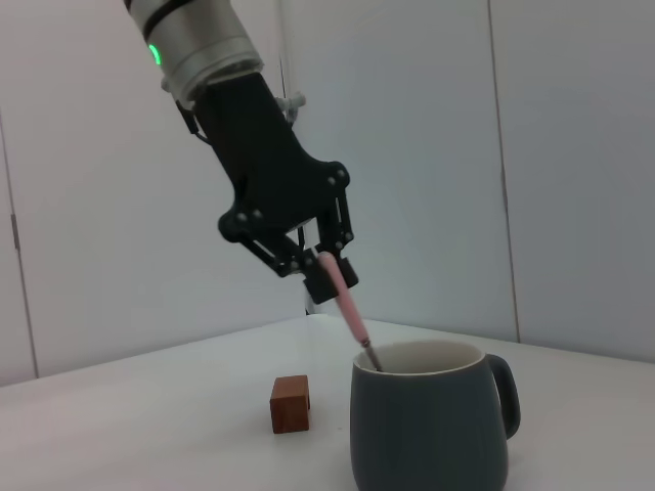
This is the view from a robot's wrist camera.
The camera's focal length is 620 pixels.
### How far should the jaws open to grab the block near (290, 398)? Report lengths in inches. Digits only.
1.3

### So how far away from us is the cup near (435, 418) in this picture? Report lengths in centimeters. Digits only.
31.7

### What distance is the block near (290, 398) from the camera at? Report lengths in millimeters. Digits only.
498

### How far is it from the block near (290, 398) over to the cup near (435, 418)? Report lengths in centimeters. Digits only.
20.4

